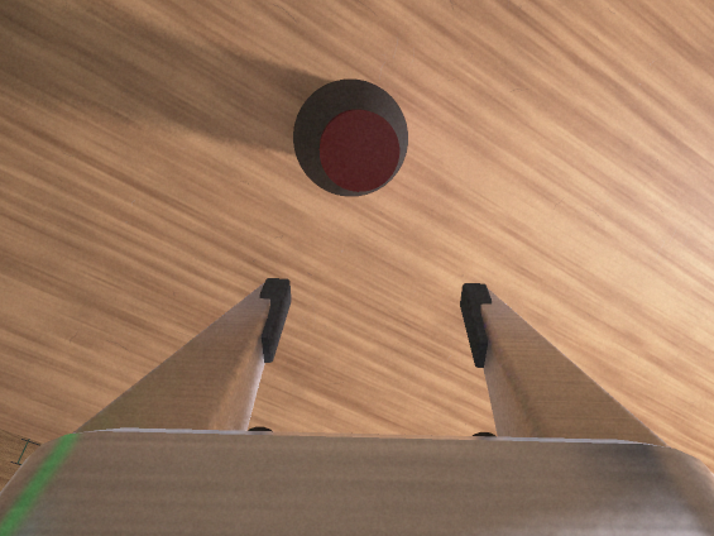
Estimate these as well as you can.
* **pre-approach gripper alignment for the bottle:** 0.4 inches to the left and 1.4 inches up
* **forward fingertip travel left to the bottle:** 1.9 inches
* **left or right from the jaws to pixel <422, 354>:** Right
